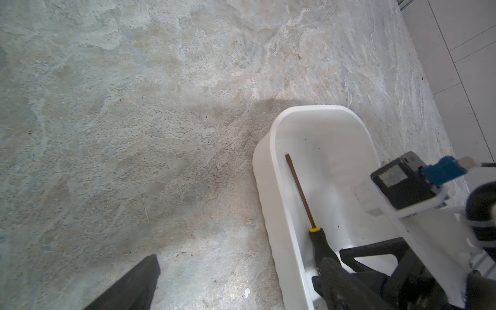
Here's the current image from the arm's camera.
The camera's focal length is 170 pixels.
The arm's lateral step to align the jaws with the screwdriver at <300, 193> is 8 centimeters right.
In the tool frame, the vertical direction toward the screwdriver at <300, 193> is down.
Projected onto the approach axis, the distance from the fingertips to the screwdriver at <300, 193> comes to 14 centimeters.
